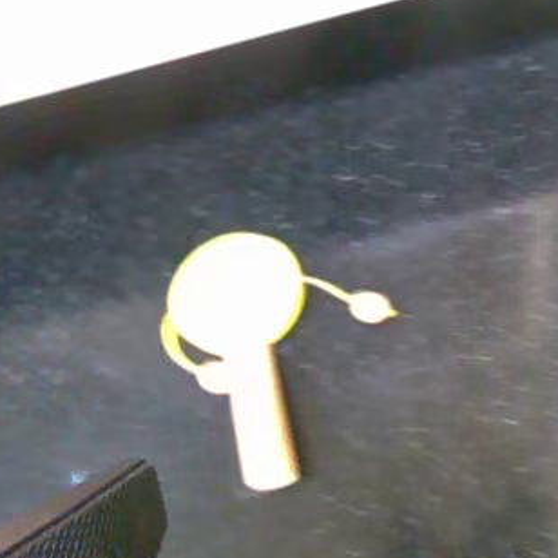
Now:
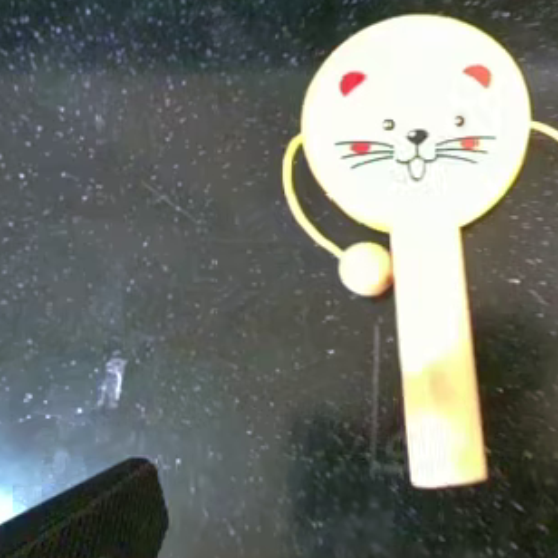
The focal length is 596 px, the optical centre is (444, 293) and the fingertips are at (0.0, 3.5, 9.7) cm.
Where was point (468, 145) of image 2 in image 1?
[263, 296]
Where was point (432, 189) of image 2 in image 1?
[245, 323]
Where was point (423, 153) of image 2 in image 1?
[238, 305]
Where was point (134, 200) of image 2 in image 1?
[86, 374]
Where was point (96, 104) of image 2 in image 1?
[62, 327]
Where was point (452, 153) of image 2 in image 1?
[254, 302]
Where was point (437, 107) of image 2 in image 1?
[244, 279]
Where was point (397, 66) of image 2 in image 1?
[221, 262]
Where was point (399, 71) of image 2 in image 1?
[222, 264]
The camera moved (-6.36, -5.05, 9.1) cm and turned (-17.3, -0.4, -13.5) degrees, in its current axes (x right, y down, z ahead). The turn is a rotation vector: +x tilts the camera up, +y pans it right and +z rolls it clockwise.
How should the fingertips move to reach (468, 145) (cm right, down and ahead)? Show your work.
Same point in image 1: (263, 296)
Lens distortion: small
Without the rotation = (263, 296) rotated by (17.3, 0.4, 13.5) degrees = (284, 67)
Parallax in x = 284 − 468 = -184 px
Pixels from centre = 284 − 444 = -160 px
Depth = (focal length × move right − pixels from centre × move ahead) / parallax = (596 × (-6.36) − (-160) × 9.1) / (-184) = (-3790.56 − (-1456)) / (-184) = -2334.56 / (-184) = 12.7 cm
Right of the camera = (x − centre x) × depth / focal length = (468 − 444) × 12.7 / 596 = 0.5 cm
Down from the camera = (y − centre y) × depth / focal length = (145 − 293) × 12.7 / 596 = -3.2 cm
From the fingertips = (right, down, depth) − fingertips = (0.5, -3.2, 12.7) − (0.0, 3.5, 9.7) = (0.5, -6.7, 3.0) cm
Would closing now pinch that exact spot? no
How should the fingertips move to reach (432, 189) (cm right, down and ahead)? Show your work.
Same point in image 1: (245, 323)
Lens distortion: small
Without the rotation = (245, 323) rotated by (17.3, 0.4, 13.5) degrees = (261, 92)
Parallax in x = 261 − 432 = -171 px
Pixels from centre = 261 − 444 = -183 px
Depth = (focal length × move right − pixels from centre × move ahead) / parallax = (596 × (-6.36) − (-183) × 9.1) / (-171) = (-3790.56 − (-1665.3)) / (-171) = -2125.26 / (-171) = 12.4 cm
Right of the camera = (x − centre x) × depth / focal length = (432 − 444) × 12.4 / 596 = -0.2 cm
Down from the camera = (y − centre y) × depth / focal length = (189 − 293) × 12.4 / 596 = -2.2 cm
From the fingertips = (right, down, depth) − fingertips = (-0.2, -2.2, 12.4) − (0.0, 3.5, 9.7) = (-0.2, -5.7, 2.7) cm
Would closing now pinch that exact spot? no
